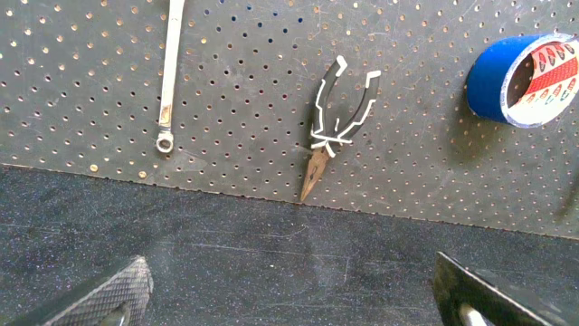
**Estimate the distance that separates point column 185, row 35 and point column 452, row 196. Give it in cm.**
38.6 cm

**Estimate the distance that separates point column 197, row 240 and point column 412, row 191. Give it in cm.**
27.6 cm

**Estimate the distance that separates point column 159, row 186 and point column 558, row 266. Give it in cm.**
52.6 cm

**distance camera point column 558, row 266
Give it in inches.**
15.3 in

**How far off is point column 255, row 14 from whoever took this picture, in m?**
0.288 m

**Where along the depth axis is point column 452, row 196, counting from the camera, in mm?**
398 mm

